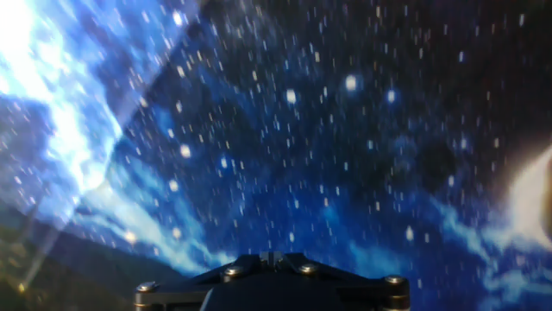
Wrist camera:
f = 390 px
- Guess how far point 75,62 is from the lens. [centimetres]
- It's 34.1 centimetres away.
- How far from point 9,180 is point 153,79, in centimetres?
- Approximately 18.1 centimetres.
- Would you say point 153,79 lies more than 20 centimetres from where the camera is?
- Yes
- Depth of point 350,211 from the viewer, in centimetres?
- 39.0 centimetres or so.
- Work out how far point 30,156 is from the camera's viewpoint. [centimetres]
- The camera is 37.2 centimetres from point 30,156.
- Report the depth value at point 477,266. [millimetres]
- 414 millimetres from the camera.
